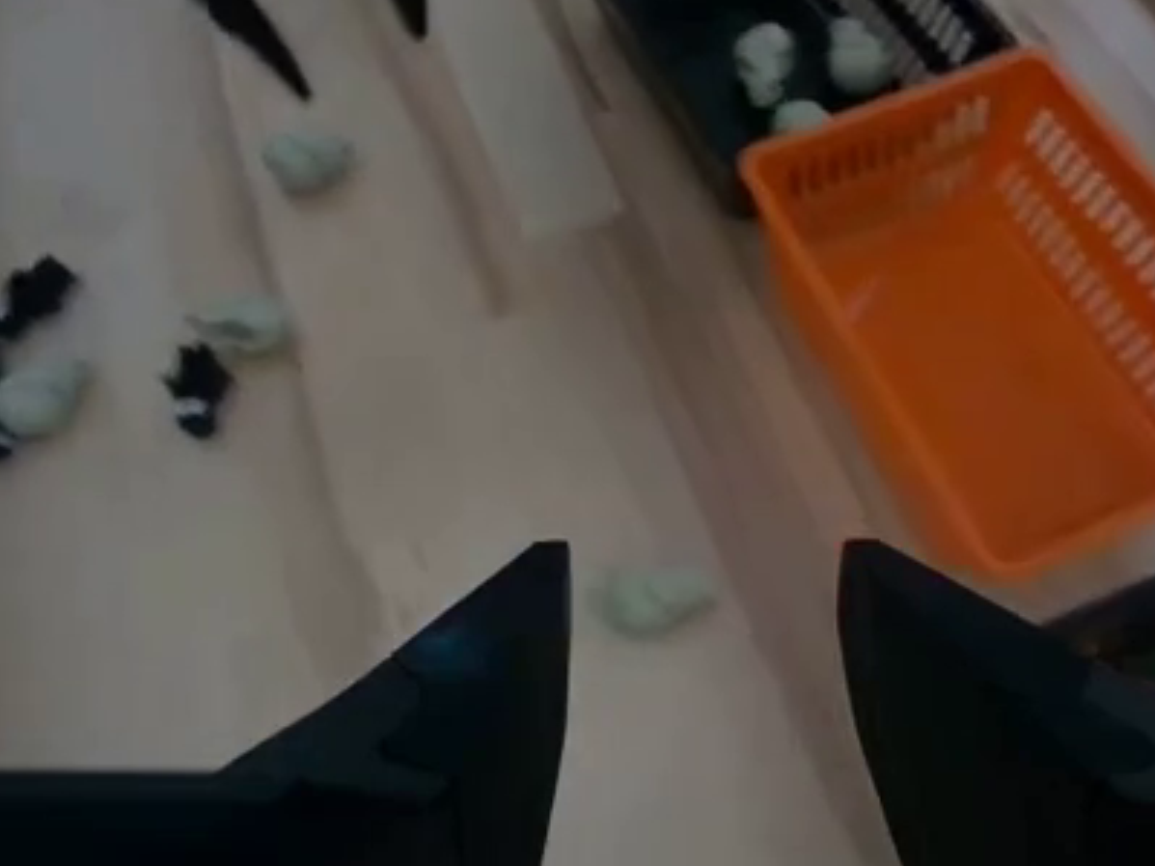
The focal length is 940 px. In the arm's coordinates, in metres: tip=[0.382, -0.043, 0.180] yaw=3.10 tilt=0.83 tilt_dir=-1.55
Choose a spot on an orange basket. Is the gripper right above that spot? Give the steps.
Orange basket: at (1075, 383)
Spot straight below the gripper: (683, 775)
Gap right in the picture ≈ 0.136 m
Gap up in the picture ≈ 0.124 m
Picture right, in the arm's axes = (cos(yaw), sin(yaw)) = (cos(3.10), sin(3.10)) = (-0.999, 0.042)
Picture up, in the arm's axes = (-sin(yaw), cos(yaw)) = (-0.042, -0.999)
Move = gap right × picture right + gap up × picture up = 0.136 × (-0.999, 0.042) + 0.124 × (-0.042, -0.999) = (-0.141, -0.118) m
Target = tip + move = (0.382, -0.043) + (-0.141, -0.118) = (0.241, -0.161) m
Distance to move = √((-0.141)² + (-0.118)²) = 0.184 m
Lined up (within 0.02 m)? 0.184 ≥ 0.02, so no
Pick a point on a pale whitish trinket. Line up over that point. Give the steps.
Pale whitish trinket: at (308, 157)
Spot straight below the gripper: (683, 775)
Gap right in the picture ≈ -0.139 m
Gap up in the picture ≈ 0.223 m
Picture right, in the arm's axes = (cos(yaw), sin(yaw)) = (cos(3.10), sin(3.10)) = (-0.999, 0.042)
Picture up, in the arm's axes = (-sin(yaw), cos(yaw)) = (-0.042, -0.999)
Move = gap right × picture right + gap up × picture up = -0.139 × (-0.999, 0.042) + 0.223 × (-0.042, -0.999) = (0.129, -0.229) m
Target = tip + move = (0.382, -0.043) + (0.129, -0.229) = (0.511, -0.272) m
Distance to move = √(0.129² + (-0.229)²) = 0.263 m
Already lined up (within 0.02 m)? 0.263 ≥ 0.02, so no
